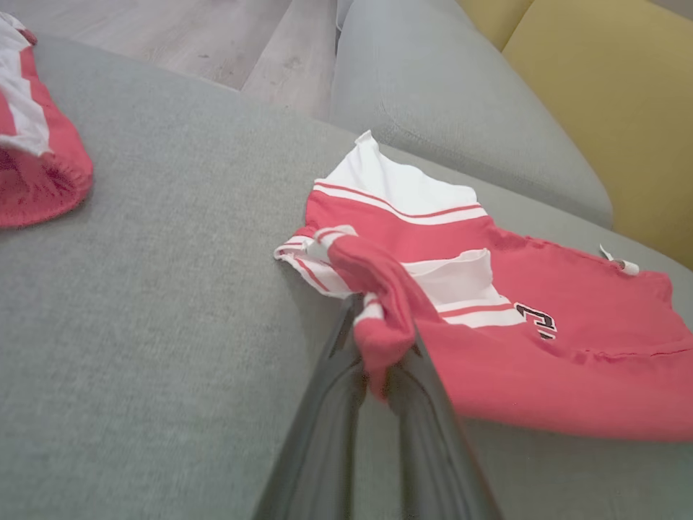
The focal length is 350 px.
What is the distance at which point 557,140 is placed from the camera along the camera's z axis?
0.740 m

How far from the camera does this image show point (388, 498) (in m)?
0.160

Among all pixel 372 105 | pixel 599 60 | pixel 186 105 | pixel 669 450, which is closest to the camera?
pixel 669 450

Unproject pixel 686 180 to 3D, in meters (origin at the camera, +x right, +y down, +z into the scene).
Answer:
(0.641, -0.152, 0.604)

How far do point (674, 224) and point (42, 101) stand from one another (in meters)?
0.918

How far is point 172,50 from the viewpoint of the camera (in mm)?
1142

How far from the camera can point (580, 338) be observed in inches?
10.22

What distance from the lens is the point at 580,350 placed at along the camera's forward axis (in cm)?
23.8

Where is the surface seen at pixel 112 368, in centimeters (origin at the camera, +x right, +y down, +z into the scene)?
(-10.3, 4.8, 15.9)

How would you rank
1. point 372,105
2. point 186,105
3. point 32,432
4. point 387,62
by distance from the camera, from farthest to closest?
point 387,62 → point 372,105 → point 186,105 → point 32,432

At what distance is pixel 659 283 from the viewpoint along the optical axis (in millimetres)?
366

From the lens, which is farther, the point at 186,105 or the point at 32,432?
the point at 186,105

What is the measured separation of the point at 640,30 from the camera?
794 millimetres

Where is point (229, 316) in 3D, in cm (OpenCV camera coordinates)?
(-6.2, 3.0, 19.1)

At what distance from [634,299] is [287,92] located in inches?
46.56

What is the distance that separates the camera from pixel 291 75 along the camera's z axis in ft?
4.337

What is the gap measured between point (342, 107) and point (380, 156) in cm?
46.2

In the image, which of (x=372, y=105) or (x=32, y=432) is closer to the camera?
(x=32, y=432)

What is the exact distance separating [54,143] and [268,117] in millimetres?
175

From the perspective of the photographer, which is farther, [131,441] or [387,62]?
[387,62]

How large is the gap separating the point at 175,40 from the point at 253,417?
4.573 feet

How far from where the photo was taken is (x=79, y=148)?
0.740 ft

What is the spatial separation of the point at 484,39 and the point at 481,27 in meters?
0.414
